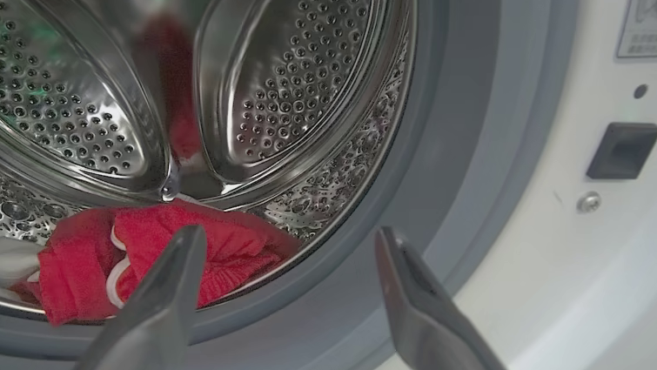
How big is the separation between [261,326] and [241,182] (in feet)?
1.02

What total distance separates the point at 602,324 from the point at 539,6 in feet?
0.45

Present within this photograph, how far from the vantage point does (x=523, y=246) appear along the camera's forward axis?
0.17 metres

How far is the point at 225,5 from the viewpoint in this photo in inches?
14.68

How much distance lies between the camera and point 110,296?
0.22 metres

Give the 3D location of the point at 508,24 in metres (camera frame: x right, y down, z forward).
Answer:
(0.047, -0.042, 0.114)

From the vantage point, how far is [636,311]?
0.18 metres

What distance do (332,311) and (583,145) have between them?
0.11 m

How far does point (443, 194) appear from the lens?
14.8 cm

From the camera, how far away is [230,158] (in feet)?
1.61

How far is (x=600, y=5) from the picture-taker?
0.400ft

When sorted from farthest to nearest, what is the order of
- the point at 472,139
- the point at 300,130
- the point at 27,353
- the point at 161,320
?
the point at 300,130, the point at 27,353, the point at 472,139, the point at 161,320

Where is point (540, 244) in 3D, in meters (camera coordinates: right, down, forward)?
(0.079, 0.022, 0.168)

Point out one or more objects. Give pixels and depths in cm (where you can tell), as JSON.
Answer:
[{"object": "red garment", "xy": [240, 250], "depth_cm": 24.6}, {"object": "drum", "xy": [28, 63]}, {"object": "grey door seal", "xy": [462, 125], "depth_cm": 13.6}]

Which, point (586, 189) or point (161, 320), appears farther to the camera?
point (586, 189)

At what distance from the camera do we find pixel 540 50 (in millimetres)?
120

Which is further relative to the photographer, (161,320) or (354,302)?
(354,302)

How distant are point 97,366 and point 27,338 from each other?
0.612 ft
